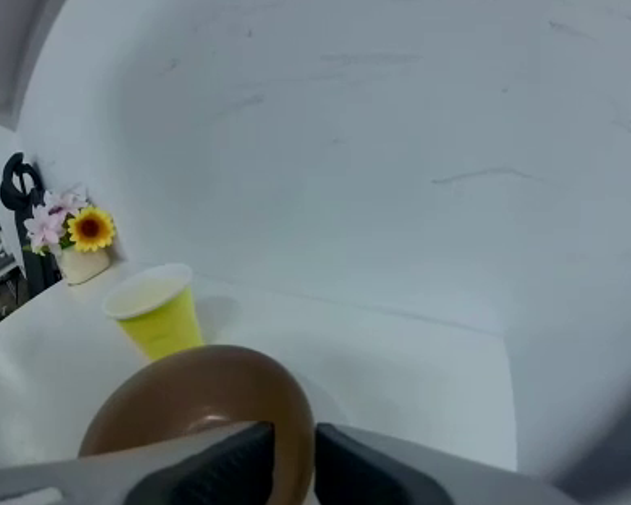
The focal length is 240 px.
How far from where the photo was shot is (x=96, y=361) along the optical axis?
0.19 m

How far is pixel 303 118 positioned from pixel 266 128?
3.7 centimetres

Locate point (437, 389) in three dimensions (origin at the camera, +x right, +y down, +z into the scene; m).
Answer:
(0.090, 0.094, 0.148)

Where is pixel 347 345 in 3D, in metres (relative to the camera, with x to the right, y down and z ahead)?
(0.028, 0.078, 0.196)

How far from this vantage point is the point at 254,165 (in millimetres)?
230

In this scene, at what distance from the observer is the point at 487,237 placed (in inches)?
6.58

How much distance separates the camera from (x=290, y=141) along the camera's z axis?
0.677 ft

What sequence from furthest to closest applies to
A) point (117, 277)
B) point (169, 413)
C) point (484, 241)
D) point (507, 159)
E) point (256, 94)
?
point (117, 277), point (256, 94), point (484, 241), point (507, 159), point (169, 413)

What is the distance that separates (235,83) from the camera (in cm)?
20.3

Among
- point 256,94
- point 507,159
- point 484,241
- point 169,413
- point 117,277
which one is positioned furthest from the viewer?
point 117,277

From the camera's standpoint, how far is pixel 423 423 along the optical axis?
126 millimetres

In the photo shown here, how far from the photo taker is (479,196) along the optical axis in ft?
0.53

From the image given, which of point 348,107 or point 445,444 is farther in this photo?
point 348,107

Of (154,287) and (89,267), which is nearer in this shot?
(154,287)

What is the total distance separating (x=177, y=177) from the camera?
11.08 inches

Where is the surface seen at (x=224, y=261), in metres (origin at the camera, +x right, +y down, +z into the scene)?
(-0.117, 0.009, 0.302)

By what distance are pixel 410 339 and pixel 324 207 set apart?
0.445 ft

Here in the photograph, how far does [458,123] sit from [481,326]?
16.3 cm

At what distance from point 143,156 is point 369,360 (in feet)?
1.24

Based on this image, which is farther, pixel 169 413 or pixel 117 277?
pixel 117 277

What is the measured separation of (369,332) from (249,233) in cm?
16.2

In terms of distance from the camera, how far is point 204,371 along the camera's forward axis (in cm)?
12.0

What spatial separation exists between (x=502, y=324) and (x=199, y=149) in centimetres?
34.2
